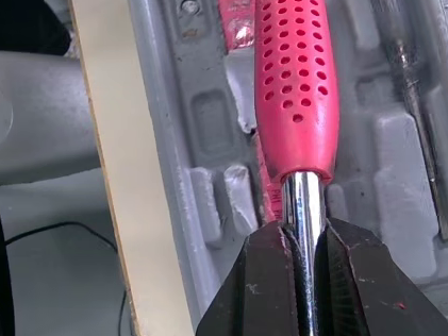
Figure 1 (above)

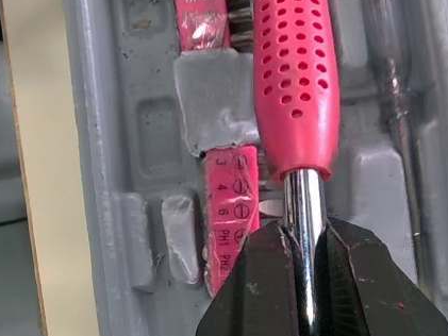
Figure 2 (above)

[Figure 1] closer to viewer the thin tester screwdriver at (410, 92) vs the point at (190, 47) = the thin tester screwdriver at (410, 92)
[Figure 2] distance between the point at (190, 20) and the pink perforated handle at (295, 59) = 44 mm
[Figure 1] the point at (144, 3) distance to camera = 172 mm
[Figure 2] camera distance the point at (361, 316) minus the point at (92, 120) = -75 mm
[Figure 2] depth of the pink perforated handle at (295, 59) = 107 mm
